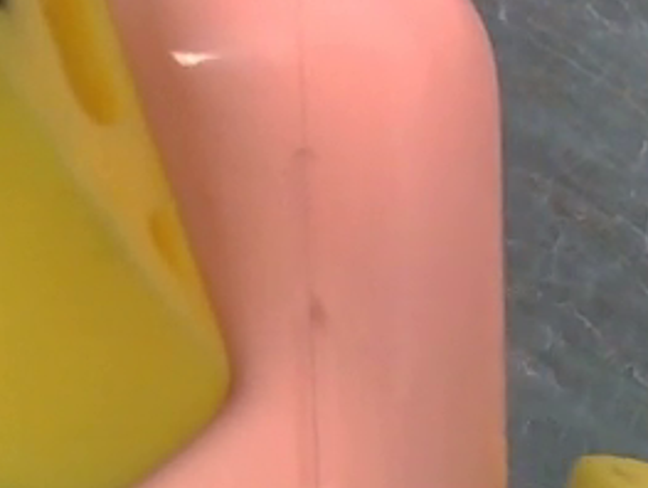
**Question:** The surface at (x=486, y=193) or the surface at (x=622, y=361), which one's closer?
Options: the surface at (x=622, y=361) | the surface at (x=486, y=193)
**Answer:** the surface at (x=486, y=193)

**Question:** Say how much deeper the surface at (x=562, y=13) sits than the surface at (x=572, y=427).
Options: 12.5 cm | 46.4 cm | 24.1 cm
**Answer:** 12.5 cm

**Question:** distance camera the surface at (x=279, y=6)
Options: 7.0 cm | 4.7 cm | 10.3 cm
**Answer:** 7.0 cm

